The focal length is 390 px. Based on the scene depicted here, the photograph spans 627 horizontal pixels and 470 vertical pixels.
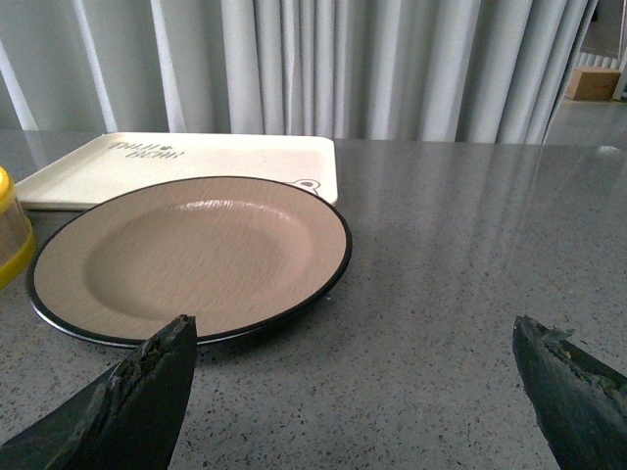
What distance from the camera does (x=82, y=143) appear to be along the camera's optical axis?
657 millimetres

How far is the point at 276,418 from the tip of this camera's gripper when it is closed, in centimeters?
14.3

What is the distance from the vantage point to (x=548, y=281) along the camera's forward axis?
335mm

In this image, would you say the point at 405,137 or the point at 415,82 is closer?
the point at 415,82

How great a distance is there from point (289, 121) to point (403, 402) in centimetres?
55.8

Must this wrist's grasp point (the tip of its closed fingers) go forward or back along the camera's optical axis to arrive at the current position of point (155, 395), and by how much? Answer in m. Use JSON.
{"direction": "back", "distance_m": 0.020}

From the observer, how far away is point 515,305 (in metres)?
0.307

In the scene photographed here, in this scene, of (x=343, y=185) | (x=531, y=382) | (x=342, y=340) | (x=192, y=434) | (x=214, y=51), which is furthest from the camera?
(x=214, y=51)

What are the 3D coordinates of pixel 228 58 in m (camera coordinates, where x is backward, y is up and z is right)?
(-0.634, 0.297, -0.139)

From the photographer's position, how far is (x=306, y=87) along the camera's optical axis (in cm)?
65.7

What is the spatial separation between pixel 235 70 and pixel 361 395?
0.572 metres

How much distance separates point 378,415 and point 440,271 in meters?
0.163

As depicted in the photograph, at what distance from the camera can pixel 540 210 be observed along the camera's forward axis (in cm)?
45.8

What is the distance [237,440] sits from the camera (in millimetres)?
206

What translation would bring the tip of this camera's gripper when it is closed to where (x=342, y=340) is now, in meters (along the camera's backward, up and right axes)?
(-0.170, -0.047, 0.012)

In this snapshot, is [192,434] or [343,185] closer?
[192,434]

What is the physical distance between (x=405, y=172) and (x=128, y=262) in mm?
393

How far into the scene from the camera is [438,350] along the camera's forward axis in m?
0.264

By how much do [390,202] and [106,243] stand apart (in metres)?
0.308

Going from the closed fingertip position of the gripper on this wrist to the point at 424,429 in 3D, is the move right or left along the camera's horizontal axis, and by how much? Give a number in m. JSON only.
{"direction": "right", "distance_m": 0.053}

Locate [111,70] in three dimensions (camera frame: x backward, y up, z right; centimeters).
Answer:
(-64.0, 28.2, -33.5)

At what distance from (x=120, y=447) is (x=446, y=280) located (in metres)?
0.302

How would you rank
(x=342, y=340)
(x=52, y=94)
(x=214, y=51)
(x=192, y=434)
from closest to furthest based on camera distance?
(x=192, y=434), (x=342, y=340), (x=214, y=51), (x=52, y=94)

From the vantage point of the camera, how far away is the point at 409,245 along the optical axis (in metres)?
0.384

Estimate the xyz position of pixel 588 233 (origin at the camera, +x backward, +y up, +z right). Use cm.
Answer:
(-41.0, 0.7, 29.1)

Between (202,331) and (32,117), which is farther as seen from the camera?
(32,117)

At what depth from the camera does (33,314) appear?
0.287 metres
